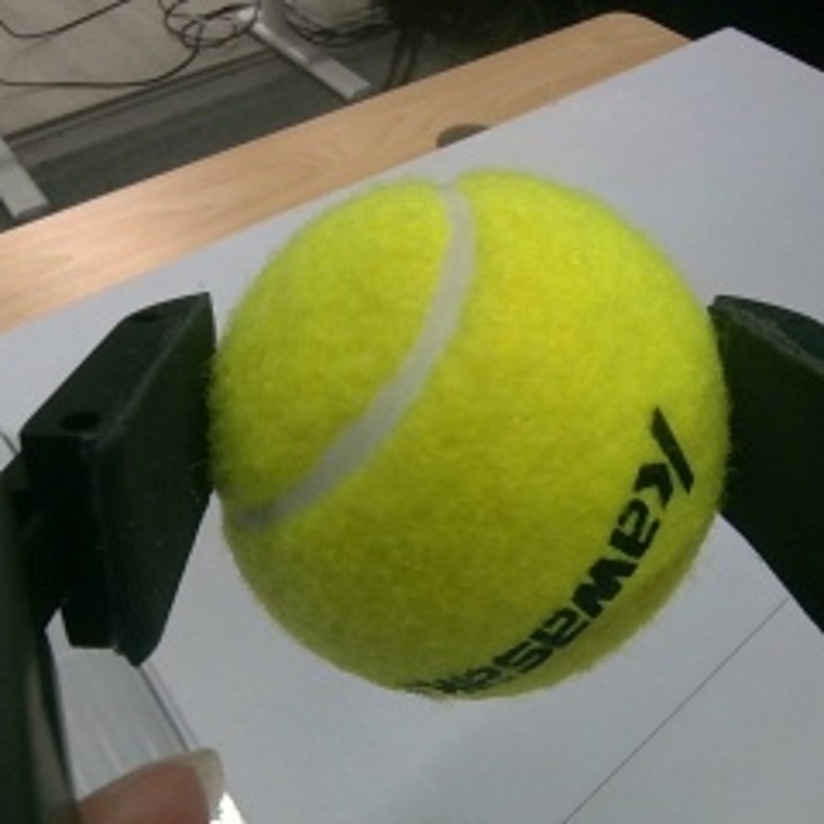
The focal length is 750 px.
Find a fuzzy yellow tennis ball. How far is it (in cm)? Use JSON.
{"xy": [465, 427], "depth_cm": 7.7}
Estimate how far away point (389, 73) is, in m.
1.914
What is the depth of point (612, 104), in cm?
50.0
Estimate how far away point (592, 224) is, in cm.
9.0
